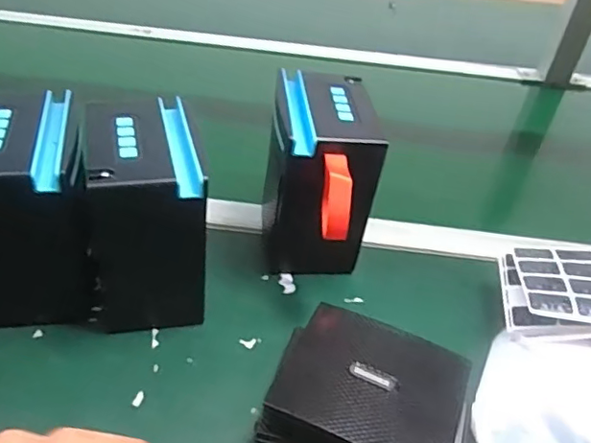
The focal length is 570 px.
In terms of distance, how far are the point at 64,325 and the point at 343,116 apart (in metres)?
0.275

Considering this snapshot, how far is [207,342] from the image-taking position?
43.4 cm

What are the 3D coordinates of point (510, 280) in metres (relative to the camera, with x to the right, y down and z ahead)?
(0.174, 0.048, 0.471)

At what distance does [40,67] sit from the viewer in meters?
1.734

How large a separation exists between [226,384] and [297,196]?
169 mm

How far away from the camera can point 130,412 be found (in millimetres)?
380

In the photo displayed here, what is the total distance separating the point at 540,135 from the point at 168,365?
2.584ft

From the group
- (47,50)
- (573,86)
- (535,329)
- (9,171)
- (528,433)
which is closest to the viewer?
(9,171)

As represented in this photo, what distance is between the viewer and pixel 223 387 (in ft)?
1.339

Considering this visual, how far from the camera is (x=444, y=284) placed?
0.523 meters

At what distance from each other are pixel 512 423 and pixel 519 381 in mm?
35

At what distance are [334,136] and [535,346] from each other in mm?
214

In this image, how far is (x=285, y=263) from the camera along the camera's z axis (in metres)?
0.509

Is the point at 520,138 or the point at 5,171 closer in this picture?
the point at 5,171

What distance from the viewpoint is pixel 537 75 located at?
928mm

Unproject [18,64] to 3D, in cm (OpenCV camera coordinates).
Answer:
(-89.2, -50.6, 177.8)

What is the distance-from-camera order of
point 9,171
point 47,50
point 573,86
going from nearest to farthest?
point 9,171 < point 573,86 < point 47,50

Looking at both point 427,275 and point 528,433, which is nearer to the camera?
point 528,433

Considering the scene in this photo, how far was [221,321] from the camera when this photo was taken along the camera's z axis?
0.450 metres

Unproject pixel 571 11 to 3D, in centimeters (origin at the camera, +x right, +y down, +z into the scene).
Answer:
(39.8, -30.5, 84.7)

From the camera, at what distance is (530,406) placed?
406 mm

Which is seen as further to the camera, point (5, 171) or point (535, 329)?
point (535, 329)

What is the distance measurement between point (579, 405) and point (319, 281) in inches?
8.38
